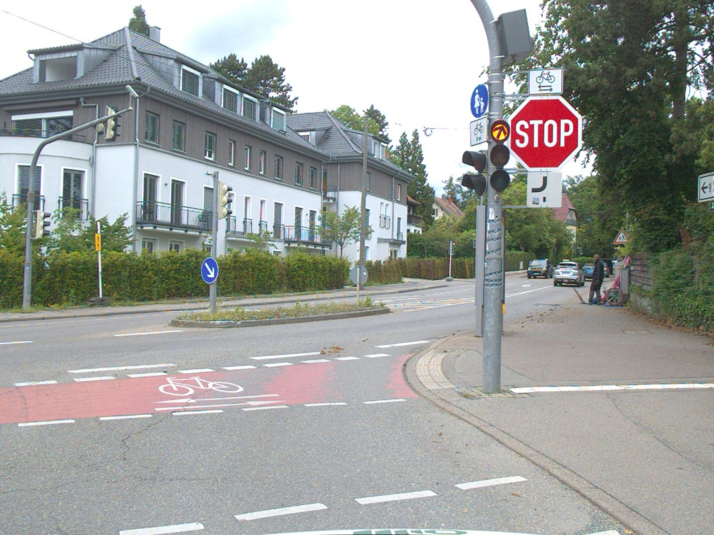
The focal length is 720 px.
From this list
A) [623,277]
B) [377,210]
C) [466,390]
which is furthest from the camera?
[377,210]

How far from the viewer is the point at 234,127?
42751 millimetres

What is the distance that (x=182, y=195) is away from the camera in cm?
3900

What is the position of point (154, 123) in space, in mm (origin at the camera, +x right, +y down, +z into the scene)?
(-10310, -7014, 36938)

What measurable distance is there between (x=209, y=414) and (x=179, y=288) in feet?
77.5

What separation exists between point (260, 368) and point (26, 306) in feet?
54.8

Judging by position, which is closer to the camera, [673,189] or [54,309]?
[673,189]

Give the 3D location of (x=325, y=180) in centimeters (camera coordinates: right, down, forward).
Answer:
(-265, -694, 6042)

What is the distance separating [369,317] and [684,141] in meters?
9.11

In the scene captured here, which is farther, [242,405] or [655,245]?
[655,245]

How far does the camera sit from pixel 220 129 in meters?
41.9

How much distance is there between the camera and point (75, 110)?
3701 centimetres

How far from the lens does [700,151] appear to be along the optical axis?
612 inches

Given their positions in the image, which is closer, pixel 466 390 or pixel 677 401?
pixel 677 401

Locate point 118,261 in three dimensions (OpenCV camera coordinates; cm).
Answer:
(-925, -23, 2823)

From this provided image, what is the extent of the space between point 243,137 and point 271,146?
3.34 meters

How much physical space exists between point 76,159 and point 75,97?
11.2 feet

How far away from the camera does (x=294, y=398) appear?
8334mm

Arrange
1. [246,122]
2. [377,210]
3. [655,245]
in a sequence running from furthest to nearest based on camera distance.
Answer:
[377,210]
[246,122]
[655,245]

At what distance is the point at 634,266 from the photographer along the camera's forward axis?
25.2m

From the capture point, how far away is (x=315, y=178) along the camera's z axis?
5346 centimetres

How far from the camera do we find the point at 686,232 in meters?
17.1

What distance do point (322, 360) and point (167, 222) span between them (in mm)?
27843
